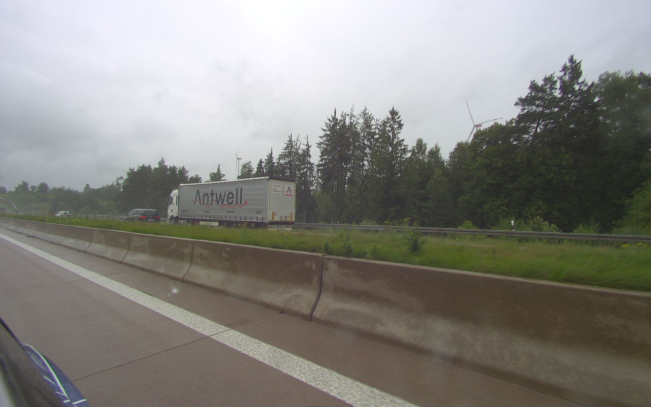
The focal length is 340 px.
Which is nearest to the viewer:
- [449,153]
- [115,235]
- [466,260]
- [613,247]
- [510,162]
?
[466,260]

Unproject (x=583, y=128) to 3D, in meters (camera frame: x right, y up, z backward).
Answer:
(32.05, 8.72, -41.20)

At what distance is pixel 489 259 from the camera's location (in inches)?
143

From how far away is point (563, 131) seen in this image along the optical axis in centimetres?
4114

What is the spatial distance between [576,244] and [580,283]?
1.35m

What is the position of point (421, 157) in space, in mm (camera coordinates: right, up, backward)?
(20500, 8730, -68281)

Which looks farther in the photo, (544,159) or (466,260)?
(544,159)

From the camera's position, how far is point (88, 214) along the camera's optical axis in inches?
654

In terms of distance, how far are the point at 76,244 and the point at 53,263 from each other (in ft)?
11.0

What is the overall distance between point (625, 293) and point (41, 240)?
20742mm

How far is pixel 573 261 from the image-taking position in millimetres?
3037

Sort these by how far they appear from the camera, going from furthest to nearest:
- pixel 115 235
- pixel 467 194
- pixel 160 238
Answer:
pixel 467 194
pixel 115 235
pixel 160 238

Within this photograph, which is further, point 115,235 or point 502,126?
point 502,126

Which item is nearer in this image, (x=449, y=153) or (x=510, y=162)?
(x=510, y=162)

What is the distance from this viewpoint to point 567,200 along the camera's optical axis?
41213 mm

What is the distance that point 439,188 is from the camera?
5331cm

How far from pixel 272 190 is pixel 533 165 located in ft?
120

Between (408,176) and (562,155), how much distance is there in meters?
20.1

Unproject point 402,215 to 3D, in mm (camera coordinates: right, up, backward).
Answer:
(13416, -2160, -55422)

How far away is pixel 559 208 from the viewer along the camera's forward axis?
4101 centimetres

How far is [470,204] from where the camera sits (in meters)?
50.5

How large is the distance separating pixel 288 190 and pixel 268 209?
1927 millimetres

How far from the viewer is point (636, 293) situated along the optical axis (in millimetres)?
2498
